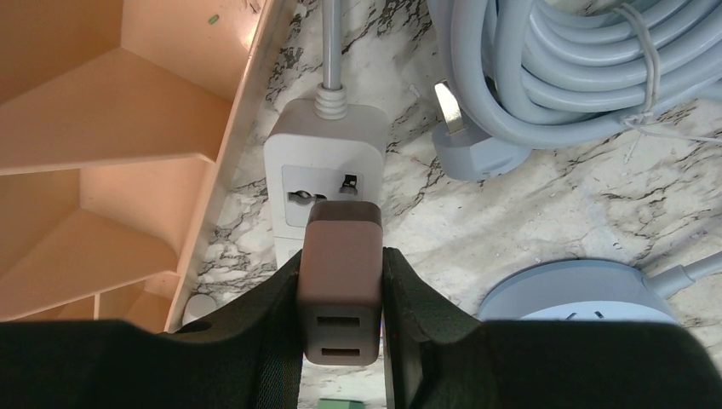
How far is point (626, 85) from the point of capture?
0.359 feet

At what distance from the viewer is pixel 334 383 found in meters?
0.34

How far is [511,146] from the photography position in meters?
0.13

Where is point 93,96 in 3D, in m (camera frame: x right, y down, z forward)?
(-0.095, -0.039, 0.128)

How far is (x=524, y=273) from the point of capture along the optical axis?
215mm

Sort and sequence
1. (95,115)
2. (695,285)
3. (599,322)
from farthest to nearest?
(695,285), (95,115), (599,322)

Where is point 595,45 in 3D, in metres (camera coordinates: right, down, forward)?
(0.070, -0.049, 0.110)

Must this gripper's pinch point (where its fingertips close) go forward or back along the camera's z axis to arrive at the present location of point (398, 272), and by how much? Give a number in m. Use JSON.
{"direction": "back", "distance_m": 0.036}

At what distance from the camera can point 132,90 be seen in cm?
13.9

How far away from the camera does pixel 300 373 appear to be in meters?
0.13

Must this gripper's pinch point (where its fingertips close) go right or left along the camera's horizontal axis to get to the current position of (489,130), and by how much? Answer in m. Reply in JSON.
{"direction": "right", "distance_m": 0.046}

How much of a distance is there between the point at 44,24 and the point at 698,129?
24.2 cm

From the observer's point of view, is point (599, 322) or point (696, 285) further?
point (696, 285)

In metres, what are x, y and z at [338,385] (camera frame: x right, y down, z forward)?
(-0.024, 0.163, 0.340)

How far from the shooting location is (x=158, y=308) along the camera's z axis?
0.807 ft

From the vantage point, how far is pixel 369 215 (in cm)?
12.8

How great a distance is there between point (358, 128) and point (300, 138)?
24mm

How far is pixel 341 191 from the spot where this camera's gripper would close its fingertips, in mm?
27

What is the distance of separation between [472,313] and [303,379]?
180 millimetres

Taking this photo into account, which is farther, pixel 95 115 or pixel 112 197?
pixel 112 197

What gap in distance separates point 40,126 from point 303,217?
9.4 cm

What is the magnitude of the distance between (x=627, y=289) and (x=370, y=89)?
166 millimetres

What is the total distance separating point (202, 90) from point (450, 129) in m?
0.11

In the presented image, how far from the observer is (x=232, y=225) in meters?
0.22

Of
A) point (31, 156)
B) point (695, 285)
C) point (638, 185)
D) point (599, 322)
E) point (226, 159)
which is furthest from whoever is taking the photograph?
point (695, 285)

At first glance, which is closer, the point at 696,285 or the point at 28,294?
the point at 28,294

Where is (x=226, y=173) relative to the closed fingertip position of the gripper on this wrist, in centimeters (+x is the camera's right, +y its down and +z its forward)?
(-5.5, -3.5, 1.8)
